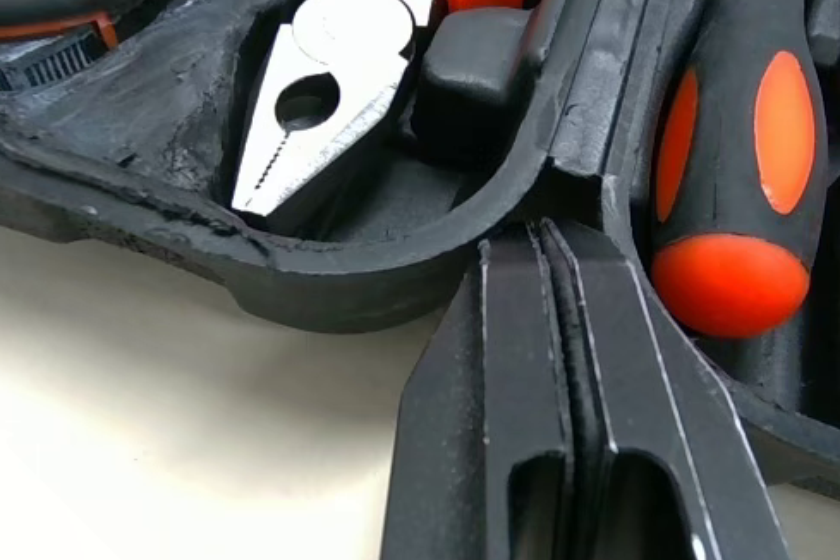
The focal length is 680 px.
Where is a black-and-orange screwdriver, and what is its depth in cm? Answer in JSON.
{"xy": [742, 165], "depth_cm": 9.8}
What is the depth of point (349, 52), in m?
0.11
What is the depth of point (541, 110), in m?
0.10
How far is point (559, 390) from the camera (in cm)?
6.0
